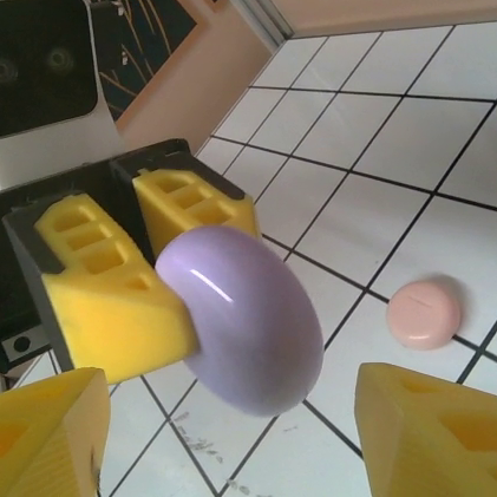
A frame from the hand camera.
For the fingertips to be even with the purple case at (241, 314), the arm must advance 12 millimetres.
